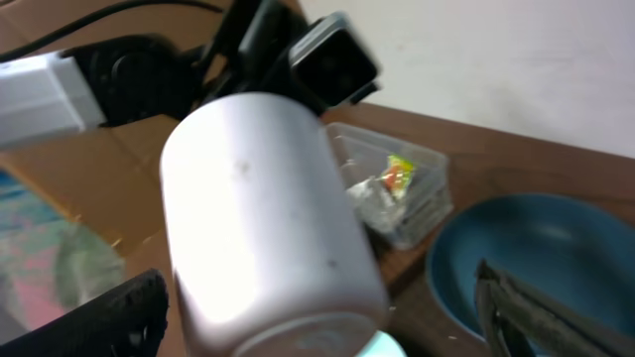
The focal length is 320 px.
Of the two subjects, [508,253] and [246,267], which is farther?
[508,253]

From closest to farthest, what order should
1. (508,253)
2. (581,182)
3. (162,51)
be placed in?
(162,51) → (508,253) → (581,182)

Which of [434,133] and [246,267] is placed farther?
[434,133]

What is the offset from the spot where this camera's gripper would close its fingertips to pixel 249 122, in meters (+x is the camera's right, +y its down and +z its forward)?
(-0.022, -0.054, 0.017)

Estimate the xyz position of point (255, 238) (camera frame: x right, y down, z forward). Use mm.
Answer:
(-16, 16, 86)

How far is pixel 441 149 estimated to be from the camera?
2.031 feet

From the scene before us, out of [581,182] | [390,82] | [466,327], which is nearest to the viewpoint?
[466,327]

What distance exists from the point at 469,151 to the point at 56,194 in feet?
3.079

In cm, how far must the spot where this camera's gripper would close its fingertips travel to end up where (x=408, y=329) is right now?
34.9

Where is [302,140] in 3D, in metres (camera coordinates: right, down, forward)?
(-0.004, -0.013, 0.115)

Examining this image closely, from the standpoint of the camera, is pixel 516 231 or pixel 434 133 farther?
pixel 434 133

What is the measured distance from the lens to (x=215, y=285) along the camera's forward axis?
8.2 centimetres

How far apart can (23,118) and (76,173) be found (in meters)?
0.692

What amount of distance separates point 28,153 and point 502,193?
96.9 cm

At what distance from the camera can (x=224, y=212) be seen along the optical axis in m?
0.092

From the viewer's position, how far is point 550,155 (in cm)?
49.0

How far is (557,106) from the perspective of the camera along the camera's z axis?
1.539 ft

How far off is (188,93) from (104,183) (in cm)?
73.6

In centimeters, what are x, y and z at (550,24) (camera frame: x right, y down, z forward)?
(30.3, -19.6, 41.0)

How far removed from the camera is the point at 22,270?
81.7 centimetres

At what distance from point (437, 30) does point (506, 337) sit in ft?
1.928

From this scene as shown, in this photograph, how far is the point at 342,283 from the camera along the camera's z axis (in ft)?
0.273

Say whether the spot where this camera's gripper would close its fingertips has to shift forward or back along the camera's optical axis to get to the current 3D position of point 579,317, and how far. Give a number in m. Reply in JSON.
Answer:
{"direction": "back", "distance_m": 0.031}

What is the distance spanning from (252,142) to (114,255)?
990 mm

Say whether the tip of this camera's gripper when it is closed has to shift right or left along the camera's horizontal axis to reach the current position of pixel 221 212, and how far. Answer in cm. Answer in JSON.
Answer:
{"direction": "left", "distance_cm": 2.6}

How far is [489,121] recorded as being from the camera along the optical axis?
0.594 metres

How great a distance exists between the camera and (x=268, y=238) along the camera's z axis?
0.086 m
